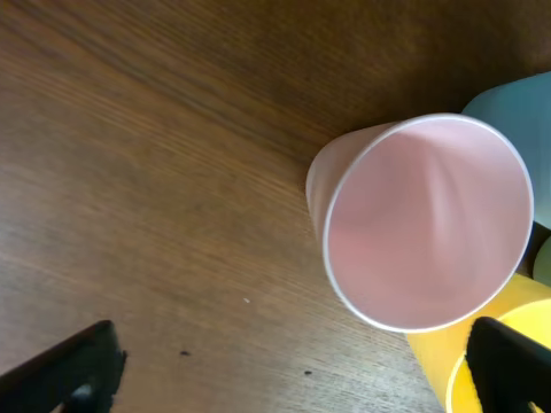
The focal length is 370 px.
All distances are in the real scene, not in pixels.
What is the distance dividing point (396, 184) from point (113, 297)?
0.552ft

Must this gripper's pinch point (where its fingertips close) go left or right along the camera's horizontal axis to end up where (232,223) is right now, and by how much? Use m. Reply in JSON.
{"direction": "left", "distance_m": 0.028}

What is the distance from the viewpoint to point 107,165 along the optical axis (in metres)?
0.19

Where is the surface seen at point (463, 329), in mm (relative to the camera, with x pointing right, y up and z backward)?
(76, -50, -145)

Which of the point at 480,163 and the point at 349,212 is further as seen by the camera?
the point at 349,212

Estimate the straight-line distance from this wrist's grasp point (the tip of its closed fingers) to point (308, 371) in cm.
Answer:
15.3

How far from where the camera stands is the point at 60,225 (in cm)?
19.6

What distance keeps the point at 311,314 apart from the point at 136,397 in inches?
4.51

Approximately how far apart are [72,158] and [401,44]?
176mm

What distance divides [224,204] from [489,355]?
14.5 centimetres

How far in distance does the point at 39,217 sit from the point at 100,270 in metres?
0.04

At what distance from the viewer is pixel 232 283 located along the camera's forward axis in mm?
212

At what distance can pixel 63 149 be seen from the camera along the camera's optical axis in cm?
18.8

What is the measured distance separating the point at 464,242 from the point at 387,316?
4.6cm

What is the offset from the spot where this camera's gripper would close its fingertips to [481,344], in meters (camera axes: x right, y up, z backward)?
(0.045, 0.000, 0.008)

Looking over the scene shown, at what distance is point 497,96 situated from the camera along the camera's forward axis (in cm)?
16.5

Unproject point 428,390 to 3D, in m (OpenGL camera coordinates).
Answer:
(0.103, -0.124, -0.243)

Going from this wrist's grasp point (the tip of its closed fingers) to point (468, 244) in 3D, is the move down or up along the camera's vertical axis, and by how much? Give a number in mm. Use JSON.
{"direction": "up", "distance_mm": 19}

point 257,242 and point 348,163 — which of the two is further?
point 257,242

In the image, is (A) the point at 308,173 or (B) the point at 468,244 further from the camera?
(A) the point at 308,173

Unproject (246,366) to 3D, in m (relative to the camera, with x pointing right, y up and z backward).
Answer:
(-0.017, -0.097, -0.225)

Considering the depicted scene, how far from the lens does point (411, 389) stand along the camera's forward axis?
24.1 cm

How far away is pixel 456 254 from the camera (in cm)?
14.7

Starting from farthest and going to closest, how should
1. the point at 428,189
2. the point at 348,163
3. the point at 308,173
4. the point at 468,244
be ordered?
the point at 308,173
the point at 428,189
the point at 468,244
the point at 348,163

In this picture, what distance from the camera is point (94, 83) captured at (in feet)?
0.60

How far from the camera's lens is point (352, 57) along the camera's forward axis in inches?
7.44

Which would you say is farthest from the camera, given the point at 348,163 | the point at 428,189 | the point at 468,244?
the point at 428,189
